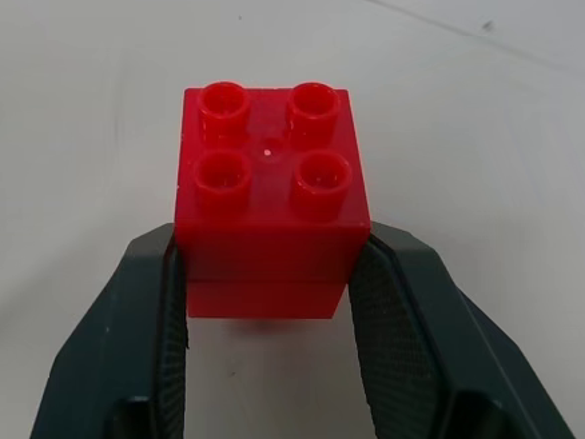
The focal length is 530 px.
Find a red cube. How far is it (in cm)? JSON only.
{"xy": [271, 187], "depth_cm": 8.4}
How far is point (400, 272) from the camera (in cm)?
7.3
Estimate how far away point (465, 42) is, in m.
0.173
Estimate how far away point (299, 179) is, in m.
0.078
